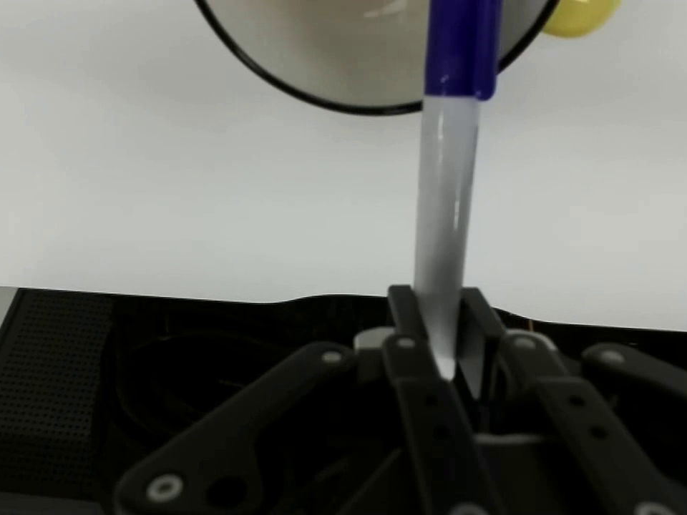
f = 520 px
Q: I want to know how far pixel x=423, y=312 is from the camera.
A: That's 6.3 inches.
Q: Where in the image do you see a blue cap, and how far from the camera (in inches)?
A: x=461, y=50, 5.2 inches
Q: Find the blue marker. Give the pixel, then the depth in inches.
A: x=446, y=185, 5.7 inches
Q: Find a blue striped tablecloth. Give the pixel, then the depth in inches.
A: I can't see the blue striped tablecloth here.
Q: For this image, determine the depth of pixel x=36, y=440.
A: Around 28.1 inches.
